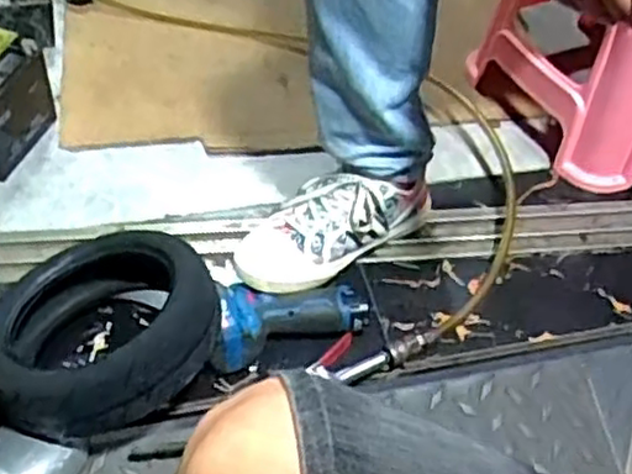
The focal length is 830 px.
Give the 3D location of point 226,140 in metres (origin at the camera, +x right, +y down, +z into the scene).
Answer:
(-0.125, -0.136, 1.162)

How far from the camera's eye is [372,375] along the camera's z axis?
0.88 m

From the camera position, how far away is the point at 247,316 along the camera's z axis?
0.87m

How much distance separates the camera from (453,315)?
3.084 ft

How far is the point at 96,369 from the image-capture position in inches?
28.68

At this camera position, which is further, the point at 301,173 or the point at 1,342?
the point at 301,173

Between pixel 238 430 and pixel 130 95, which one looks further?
pixel 130 95

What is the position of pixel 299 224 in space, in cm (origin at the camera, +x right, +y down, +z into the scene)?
(-1.9, -1.5, 93.1)

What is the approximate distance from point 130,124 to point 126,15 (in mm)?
205

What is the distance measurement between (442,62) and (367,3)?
70.8 centimetres

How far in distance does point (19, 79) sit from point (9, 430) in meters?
0.45

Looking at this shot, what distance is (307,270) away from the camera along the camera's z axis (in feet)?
2.98

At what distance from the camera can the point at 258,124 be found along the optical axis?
1.17 metres

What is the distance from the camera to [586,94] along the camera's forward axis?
109.6 cm

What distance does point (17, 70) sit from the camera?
1013 mm

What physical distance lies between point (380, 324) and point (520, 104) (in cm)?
43.5

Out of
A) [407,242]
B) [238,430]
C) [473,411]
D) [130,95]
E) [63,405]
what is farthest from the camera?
[130,95]

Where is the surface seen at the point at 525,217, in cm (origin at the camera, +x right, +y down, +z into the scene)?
(26.9, -2.5, 105.6)

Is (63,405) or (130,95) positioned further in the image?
(130,95)

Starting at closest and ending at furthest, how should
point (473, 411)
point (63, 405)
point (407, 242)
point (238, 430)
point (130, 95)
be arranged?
point (238, 430) → point (63, 405) → point (473, 411) → point (407, 242) → point (130, 95)

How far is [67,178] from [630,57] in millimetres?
725

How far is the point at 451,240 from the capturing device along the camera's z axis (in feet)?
3.35

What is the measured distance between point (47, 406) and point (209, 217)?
1.160 feet
